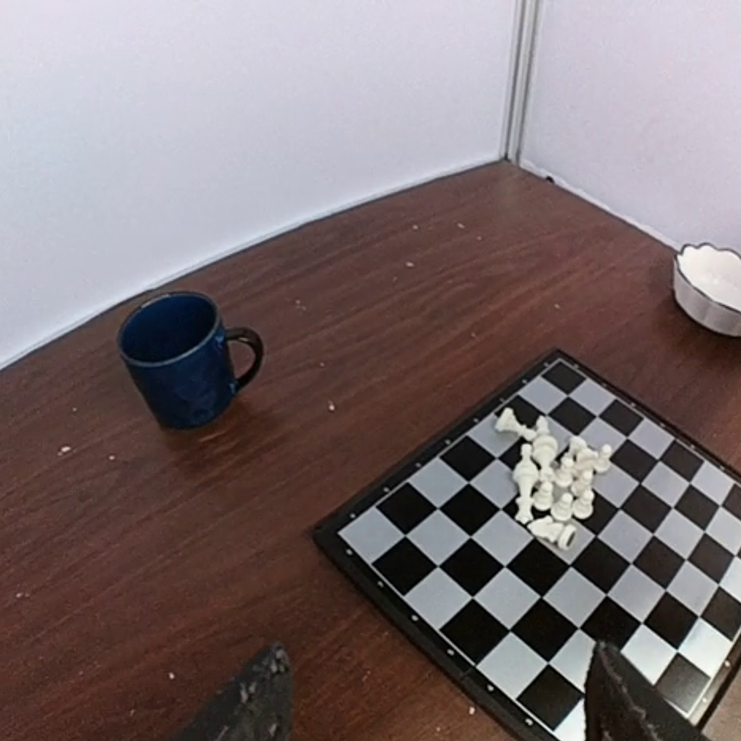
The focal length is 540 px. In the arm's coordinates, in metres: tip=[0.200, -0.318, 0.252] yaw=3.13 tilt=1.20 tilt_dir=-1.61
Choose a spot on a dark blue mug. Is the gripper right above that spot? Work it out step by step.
Dark blue mug: at (172, 341)
Spot straight below the gripper: below the image
Error right in the image ≈ -0.227 m
Error up in the image ≈ 0.308 m
Image right, in the arm's axes = (cos(yaw), sin(yaw)) = (cos(3.13), sin(3.13)) = (-1.000, 0.012)
Image up, in the arm's axes = (-sin(yaw), cos(yaw)) = (-0.012, -1.000)
Move = error right × image right + error up × image up = -0.227 × (-1.000, 0.012) + 0.308 × (-0.012, -1.000) = (0.223, -0.311) m
Target = tip + move = (0.200, -0.318) + (0.223, -0.311) = (0.423, -0.629) m
Length of the move = √(0.223² + (-0.311)²) = 0.383 m
Lined up (within 0.02 m)? 0.383 ≥ 0.02, so no
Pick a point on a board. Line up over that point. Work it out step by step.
Board: at (659, 575)
Spot straight below the gripper: below the image
Error right in the image ≈ 0.168 m
Error up in the image ≈ 0.121 m
Image right, in the arm's axes = (cos(yaw), sin(yaw)) = (cos(3.13), sin(3.13)) = (-1.000, 0.012)
Image up, in the arm's axes = (-sin(yaw), cos(yaw)) = (-0.012, -1.000)
Move = error right × image right + error up × image up = 0.168 × (-1.000, 0.012) + 0.121 × (-0.012, -1.000) = (-0.169, -0.119) m
Target = tip + move = (0.200, -0.318) + (-0.169, -0.119) = (0.031, -0.437) m
Length of the move = √((-0.169)² + (-0.119)²) = 0.207 m
Lined up already (within 0.02 m)? 0.207 ≥ 0.02, so no
